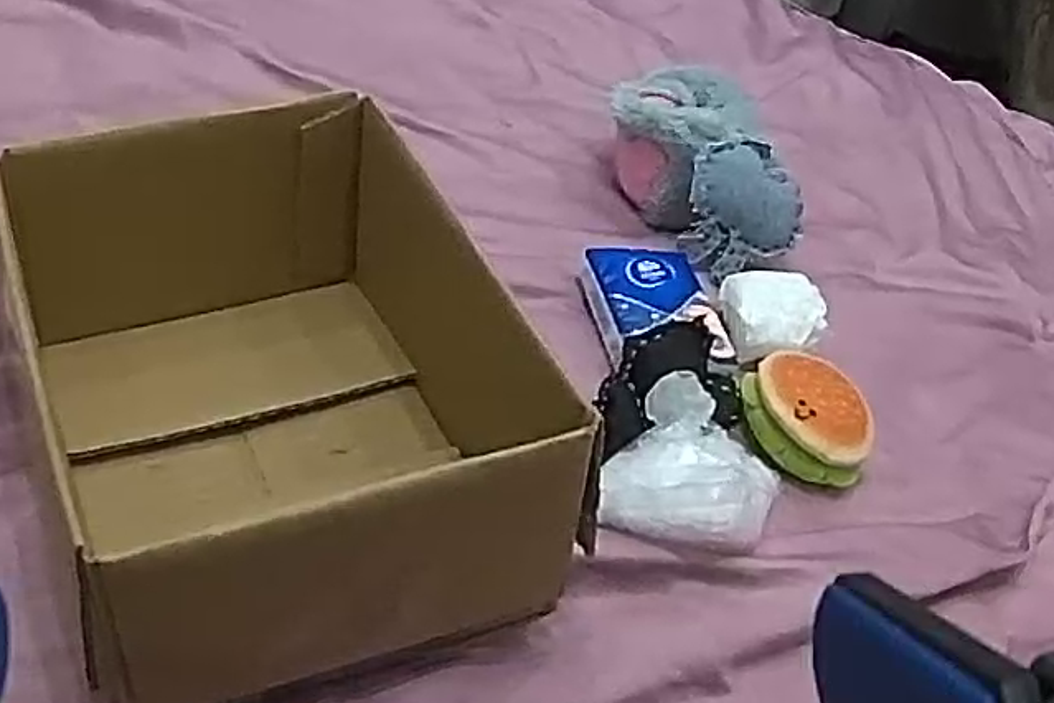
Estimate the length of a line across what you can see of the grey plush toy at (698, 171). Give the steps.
True size ~ 7.4 cm
Edge pixels: (635, 205), (765, 136)
Size in the image = sqrt((765 - 635)**2 + (205 - 136)**2) = 147 px
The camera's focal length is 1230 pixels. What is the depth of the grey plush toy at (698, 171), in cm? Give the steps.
Depth = focal length * true size / size in the image = 1230 * 7.4 / 147 = 61.9 cm
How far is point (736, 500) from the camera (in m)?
0.435
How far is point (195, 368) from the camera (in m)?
0.491
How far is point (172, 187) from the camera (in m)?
0.475
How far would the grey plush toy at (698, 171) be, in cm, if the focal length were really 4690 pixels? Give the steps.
Depth = focal length * true size / size in the image = 4690 * 7.4 / 147 = 236.1 cm
